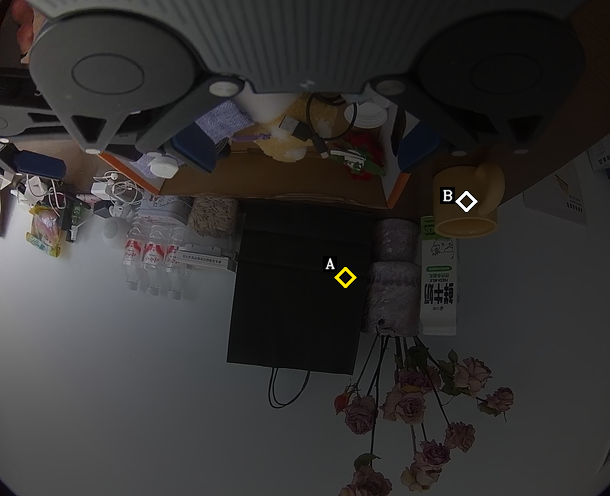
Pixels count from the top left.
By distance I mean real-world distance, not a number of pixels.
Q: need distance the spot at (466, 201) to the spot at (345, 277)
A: 288 millimetres.
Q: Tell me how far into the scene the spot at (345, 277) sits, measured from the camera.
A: 547 millimetres.
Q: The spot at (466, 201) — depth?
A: 318 millimetres.
